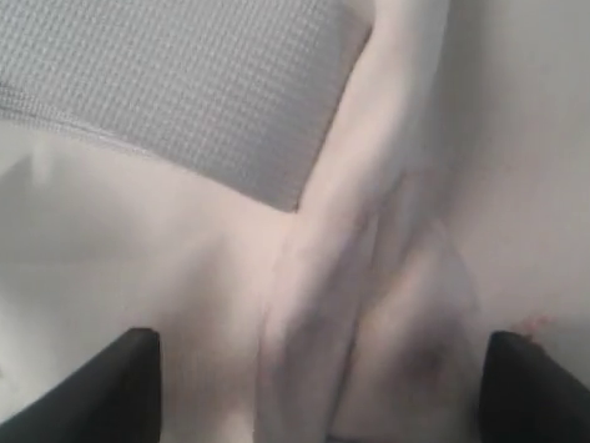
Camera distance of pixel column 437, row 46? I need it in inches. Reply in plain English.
Depth: 4.2in.
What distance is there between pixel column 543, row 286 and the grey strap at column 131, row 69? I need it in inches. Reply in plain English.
The distance is about 3.4in.
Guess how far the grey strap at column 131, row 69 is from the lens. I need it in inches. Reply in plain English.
Close to 4.2in.
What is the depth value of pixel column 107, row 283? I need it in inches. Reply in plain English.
Its depth is about 4.8in.
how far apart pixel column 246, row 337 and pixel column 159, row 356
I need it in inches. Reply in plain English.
About 0.7in apart.
